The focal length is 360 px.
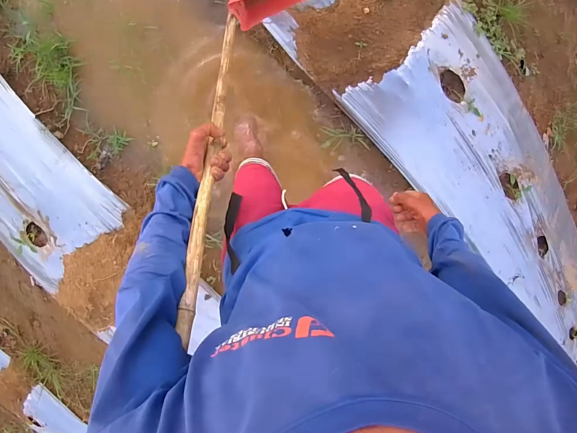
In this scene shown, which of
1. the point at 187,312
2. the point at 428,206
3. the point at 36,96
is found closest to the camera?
the point at 187,312

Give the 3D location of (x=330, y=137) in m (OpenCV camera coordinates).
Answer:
(0.148, -0.274, 1.240)

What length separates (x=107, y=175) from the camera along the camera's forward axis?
1183mm

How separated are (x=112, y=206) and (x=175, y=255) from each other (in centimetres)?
85.1

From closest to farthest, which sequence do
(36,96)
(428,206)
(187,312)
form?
1. (187,312)
2. (428,206)
3. (36,96)

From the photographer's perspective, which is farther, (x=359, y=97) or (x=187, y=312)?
(x=359, y=97)

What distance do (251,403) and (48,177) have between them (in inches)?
47.18

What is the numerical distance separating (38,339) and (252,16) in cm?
187.4

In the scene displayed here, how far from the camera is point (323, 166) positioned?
130.6 cm

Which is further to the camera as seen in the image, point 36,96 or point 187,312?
point 36,96

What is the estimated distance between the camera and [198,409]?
230mm

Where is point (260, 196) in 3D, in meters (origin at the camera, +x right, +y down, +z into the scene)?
(-0.055, -0.040, 0.708)

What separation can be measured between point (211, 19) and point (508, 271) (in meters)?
1.540

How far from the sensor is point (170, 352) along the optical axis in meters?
0.338

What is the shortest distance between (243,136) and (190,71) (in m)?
0.289

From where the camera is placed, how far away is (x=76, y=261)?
3.709 feet

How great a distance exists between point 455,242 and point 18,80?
147.1 cm

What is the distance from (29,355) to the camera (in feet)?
4.851

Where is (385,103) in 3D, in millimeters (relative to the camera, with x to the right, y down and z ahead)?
(317, -358, 1091)

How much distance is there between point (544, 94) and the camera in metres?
1.229

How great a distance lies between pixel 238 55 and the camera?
111.4cm

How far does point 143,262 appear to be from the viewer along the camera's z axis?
452mm

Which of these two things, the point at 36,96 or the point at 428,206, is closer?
the point at 428,206
